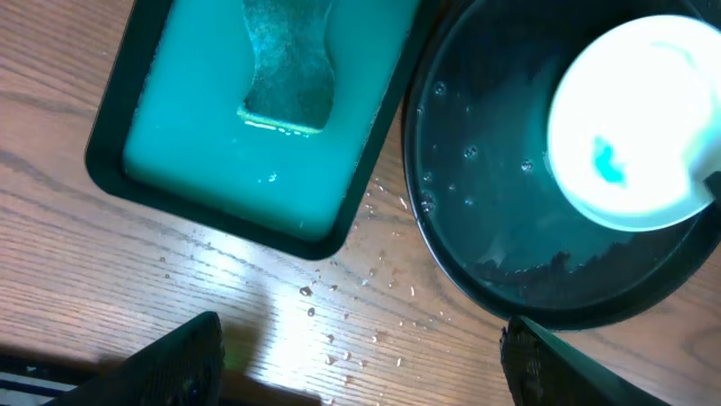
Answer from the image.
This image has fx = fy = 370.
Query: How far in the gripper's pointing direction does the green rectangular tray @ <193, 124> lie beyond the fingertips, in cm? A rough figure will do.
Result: 21 cm.
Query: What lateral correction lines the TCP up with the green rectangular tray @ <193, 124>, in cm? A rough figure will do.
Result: 13 cm left.
